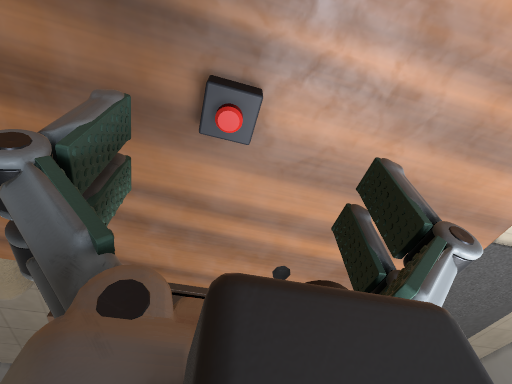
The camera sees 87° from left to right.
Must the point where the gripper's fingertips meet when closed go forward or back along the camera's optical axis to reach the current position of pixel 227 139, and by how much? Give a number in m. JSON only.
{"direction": "forward", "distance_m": 0.164}

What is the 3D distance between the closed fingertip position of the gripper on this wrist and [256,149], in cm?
20.5

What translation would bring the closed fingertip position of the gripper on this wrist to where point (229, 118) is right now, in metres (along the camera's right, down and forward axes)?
(-0.023, -0.064, 0.135)

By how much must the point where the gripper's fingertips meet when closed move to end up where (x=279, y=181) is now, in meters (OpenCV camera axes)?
(0.035, -0.005, 0.231)

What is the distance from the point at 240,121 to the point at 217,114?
2.4cm

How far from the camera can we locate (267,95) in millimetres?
296

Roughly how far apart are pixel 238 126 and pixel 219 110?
0.96 inches

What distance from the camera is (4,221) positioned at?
16.04 inches

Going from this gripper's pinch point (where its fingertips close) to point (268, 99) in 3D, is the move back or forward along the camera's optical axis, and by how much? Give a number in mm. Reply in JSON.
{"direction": "forward", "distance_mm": 163}

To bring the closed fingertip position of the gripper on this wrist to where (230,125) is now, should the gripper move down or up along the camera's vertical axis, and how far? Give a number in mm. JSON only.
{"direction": "up", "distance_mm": 58}

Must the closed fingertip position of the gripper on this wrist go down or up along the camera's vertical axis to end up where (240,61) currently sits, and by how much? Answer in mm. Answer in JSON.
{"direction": "up", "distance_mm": 123}

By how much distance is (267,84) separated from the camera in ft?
0.947

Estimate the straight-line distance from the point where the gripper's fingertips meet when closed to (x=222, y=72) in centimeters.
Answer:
18.7

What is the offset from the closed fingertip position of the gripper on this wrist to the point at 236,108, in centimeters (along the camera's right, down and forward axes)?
(-1.6, -7.3, 13.4)

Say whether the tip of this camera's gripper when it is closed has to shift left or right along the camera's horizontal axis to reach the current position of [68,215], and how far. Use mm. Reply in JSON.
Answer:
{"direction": "left", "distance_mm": 37}

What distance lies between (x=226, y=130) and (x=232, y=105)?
2.5cm

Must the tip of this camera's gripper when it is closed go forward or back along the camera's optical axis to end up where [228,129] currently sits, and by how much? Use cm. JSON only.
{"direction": "forward", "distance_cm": 14.2}

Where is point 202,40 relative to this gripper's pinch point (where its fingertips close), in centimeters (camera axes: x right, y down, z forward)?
(-4.8, -13.7, 12.7)

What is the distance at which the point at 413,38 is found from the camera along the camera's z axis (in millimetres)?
263

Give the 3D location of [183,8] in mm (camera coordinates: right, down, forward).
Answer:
(-66, -167, 247)
